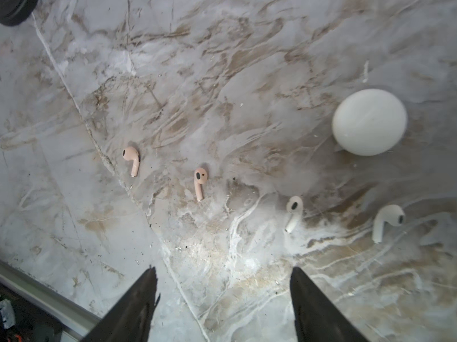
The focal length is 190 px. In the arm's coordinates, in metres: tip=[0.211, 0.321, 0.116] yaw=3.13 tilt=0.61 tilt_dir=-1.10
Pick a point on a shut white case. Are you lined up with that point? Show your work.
Shut white case: at (369, 121)
Spot straight below the gripper: (252, 230)
Error right in the image ~ 0.095 m
Error up in the image ~ 0.088 m
Image right, in the arm's axes = (cos(yaw), sin(yaw)) = (cos(3.13), sin(3.13)) = (-1.000, 0.012)
Image up, in the arm's axes = (-sin(yaw), cos(yaw)) = (-0.012, -1.000)
Move = error right * image right + error up * image up = 0.095 * (-1.000, 0.012) + 0.088 * (-0.012, -1.000) = (-0.096, -0.087) m
New position = tip + move = (0.211, 0.321) + (-0.096, -0.087) = (0.115, 0.234) m
Length of the move = sqrt((-0.096)**2 + (-0.087)**2) = 0.130 m
Lined up (within 0.02 m)? 0.130 >= 0.02, so no
